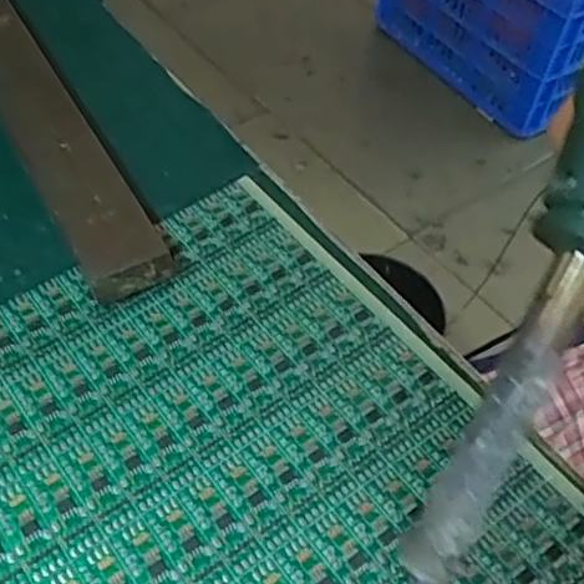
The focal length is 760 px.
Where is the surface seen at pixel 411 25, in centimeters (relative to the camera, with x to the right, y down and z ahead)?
(26.0, -58.2, 171.9)

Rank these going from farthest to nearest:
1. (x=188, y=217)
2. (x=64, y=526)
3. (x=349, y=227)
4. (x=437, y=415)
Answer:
(x=349, y=227), (x=188, y=217), (x=437, y=415), (x=64, y=526)

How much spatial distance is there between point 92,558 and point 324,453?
0.252ft

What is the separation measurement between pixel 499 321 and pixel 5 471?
1.182 metres

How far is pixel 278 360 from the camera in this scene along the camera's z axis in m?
0.260

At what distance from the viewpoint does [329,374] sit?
25.8cm

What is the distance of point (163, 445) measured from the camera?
9.35 inches

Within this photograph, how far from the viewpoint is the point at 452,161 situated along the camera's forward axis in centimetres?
158.8

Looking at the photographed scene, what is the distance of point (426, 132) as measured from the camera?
164.1 cm

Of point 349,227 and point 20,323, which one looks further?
point 349,227

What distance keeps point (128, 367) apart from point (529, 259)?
4.063 feet

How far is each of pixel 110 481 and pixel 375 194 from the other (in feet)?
4.348

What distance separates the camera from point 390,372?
0.851 ft

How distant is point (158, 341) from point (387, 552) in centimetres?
10.3

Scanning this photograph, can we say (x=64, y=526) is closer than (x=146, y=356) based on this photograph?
Yes

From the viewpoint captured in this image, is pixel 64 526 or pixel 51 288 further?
pixel 51 288

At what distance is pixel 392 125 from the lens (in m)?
1.641

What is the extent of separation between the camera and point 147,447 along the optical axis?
0.236m

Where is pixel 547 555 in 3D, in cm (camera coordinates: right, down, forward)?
(7.4, 7.7, 22.4)

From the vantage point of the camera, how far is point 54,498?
8.82 inches

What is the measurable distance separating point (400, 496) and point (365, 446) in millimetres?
19

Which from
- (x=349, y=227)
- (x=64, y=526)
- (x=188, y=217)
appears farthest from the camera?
(x=349, y=227)

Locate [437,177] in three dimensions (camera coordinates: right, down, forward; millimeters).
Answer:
(288, -227, 1550)
